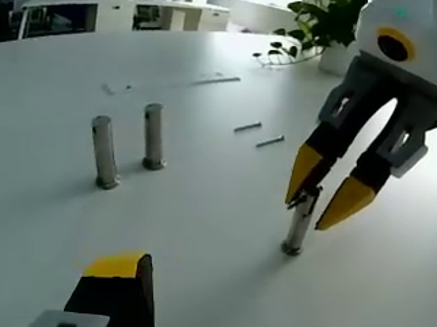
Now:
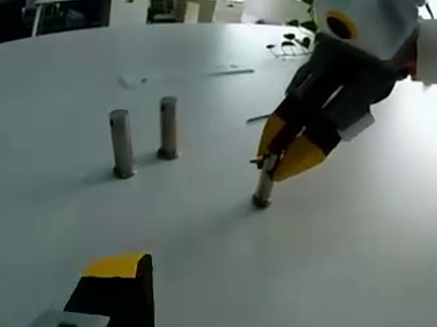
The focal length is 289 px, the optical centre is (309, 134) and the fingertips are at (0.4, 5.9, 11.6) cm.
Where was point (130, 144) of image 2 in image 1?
[112, 153]
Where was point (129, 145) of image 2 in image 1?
[112, 154]
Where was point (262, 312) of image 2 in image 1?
out of view
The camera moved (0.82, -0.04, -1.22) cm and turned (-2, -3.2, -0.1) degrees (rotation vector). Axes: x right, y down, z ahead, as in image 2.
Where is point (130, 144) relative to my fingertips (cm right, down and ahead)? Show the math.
In image 1: (112, 153)
Lens distortion: too large to triangulate
Depth by eye ≈ 23.8 cm
Right of the camera ≈ -17.2 cm
Down from the camera ≈ 1.0 cm
Offset = (right, down, depth) - fingertips = (-17.2, 1.0, 23.8) - (0.4, 5.9, 11.6) = (-17.6, -4.9, 12.2) cm
Is that point where the fingertips would close? no
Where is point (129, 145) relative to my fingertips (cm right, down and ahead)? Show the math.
In image 1: (112, 154)
Lens distortion: too large to triangulate
Depth by eye ≈ 23.6 cm
Right of the camera ≈ -17.1 cm
Down from the camera ≈ 1.1 cm
Offset = (right, down, depth) - fingertips = (-17.1, 1.1, 23.6) - (0.4, 5.9, 11.6) = (-17.5, -4.8, 12.0) cm
Is that point where the fingertips would close? no
